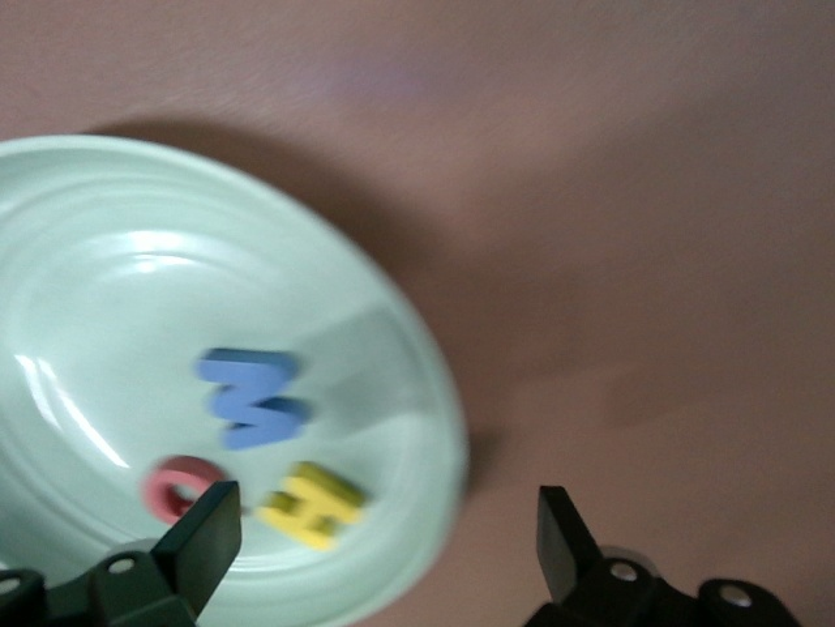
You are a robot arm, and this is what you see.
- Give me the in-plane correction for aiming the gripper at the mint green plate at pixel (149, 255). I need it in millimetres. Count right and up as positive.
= [-78, 83]
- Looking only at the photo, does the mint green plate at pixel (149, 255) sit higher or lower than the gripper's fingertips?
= higher
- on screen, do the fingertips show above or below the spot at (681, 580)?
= above
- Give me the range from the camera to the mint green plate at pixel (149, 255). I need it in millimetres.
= 162
